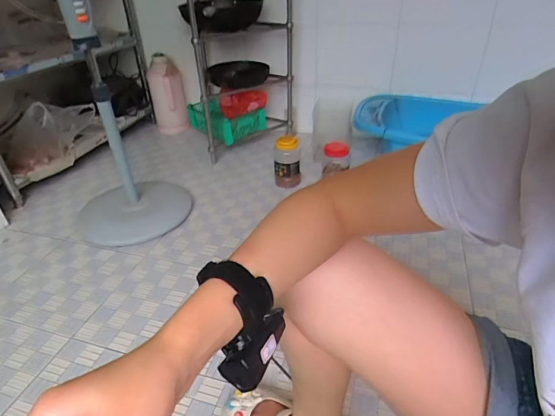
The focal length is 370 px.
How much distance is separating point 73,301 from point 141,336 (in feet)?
0.780

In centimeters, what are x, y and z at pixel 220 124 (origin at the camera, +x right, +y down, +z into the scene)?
(-25.5, -37.5, 165.3)

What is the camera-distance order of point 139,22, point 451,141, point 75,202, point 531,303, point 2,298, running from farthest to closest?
point 139,22
point 75,202
point 2,298
point 451,141
point 531,303

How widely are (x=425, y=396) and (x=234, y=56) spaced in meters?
1.718

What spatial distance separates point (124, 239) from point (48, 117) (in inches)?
21.98

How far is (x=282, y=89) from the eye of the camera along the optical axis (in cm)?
186.5

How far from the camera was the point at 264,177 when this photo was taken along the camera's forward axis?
4.996ft

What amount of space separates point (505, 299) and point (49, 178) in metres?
1.724

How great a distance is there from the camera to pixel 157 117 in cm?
206.0

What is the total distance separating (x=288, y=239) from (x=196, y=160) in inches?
56.29

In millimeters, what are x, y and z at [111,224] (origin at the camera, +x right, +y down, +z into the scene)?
(-558, 55, 1237)

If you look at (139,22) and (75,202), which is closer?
(75,202)

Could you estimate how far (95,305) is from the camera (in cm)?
95.4

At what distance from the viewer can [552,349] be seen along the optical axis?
222mm

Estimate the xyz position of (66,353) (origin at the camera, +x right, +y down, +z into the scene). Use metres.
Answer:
(-0.479, 0.329, 0.835)

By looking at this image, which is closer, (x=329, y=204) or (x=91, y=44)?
(x=329, y=204)

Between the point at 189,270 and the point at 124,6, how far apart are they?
4.865 feet

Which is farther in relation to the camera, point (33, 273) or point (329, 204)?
point (33, 273)

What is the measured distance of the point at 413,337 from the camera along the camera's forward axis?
0.376 metres

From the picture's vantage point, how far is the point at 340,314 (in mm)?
384

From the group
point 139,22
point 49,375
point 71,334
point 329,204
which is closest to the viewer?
point 329,204

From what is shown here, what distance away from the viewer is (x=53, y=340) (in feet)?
2.857

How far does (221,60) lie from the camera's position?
69.36 inches
